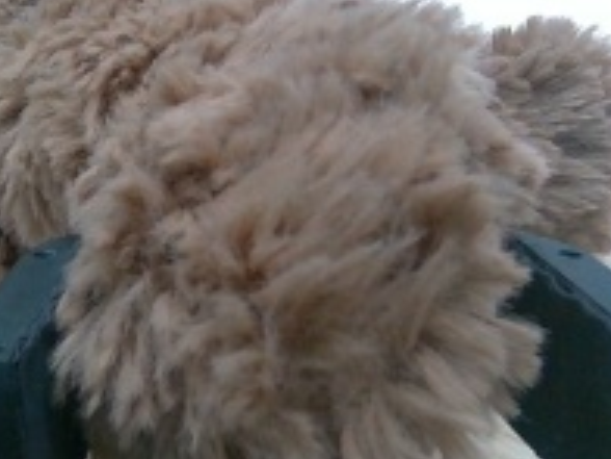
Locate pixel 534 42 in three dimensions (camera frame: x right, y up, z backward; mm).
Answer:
(60, 49, -186)

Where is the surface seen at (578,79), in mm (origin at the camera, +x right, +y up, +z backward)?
(70, 38, -182)

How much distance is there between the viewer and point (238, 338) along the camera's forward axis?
65 mm

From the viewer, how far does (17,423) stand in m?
0.063

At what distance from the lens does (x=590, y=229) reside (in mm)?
185

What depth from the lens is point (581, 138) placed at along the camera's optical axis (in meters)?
0.181

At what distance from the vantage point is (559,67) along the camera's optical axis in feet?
0.598

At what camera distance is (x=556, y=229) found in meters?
0.181

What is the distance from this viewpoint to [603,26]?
35.2 centimetres

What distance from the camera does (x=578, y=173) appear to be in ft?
0.590

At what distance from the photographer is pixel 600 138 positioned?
0.181m
